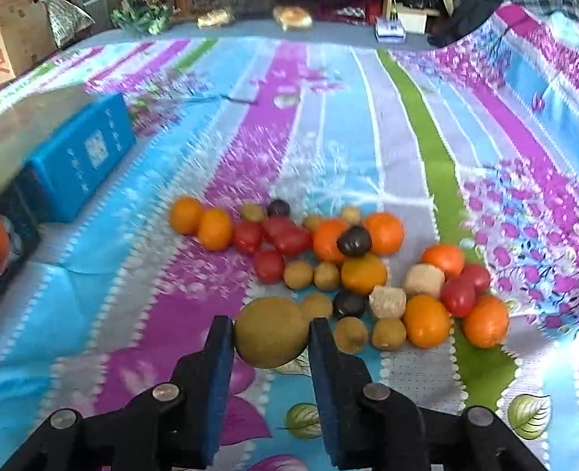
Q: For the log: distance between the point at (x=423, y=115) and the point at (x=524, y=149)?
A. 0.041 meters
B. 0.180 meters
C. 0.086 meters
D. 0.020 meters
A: B
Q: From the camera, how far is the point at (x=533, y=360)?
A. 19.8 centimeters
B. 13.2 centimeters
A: A
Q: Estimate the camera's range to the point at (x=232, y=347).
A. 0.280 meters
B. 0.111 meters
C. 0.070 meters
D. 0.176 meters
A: B
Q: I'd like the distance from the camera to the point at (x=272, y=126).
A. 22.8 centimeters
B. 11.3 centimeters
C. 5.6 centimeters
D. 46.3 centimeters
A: D
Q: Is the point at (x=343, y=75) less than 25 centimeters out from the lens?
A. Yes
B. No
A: B
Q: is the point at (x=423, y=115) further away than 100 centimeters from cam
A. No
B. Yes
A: A
